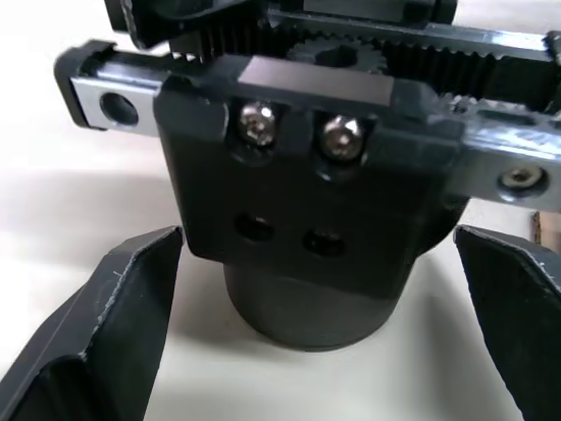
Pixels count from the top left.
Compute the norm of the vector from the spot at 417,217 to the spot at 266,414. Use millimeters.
55 mm
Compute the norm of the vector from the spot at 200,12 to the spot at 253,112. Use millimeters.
28 mm
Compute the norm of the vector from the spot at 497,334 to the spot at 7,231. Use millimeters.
128 mm
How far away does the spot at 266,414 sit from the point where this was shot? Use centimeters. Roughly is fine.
8 cm
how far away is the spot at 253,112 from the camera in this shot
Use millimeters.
53 mm
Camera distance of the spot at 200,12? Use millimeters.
69 mm
